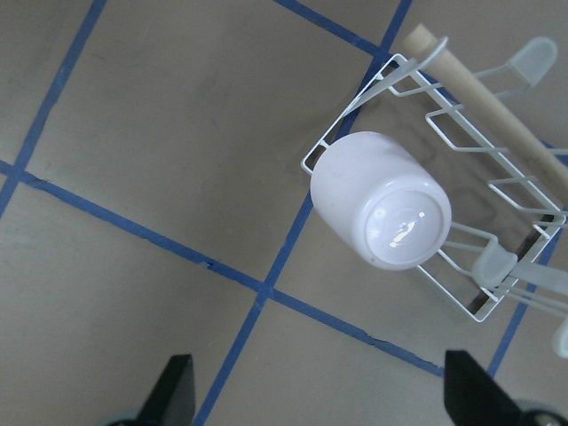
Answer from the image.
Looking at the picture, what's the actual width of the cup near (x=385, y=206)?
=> 60 mm wide.
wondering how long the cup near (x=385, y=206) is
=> Somewhere around 98 mm.
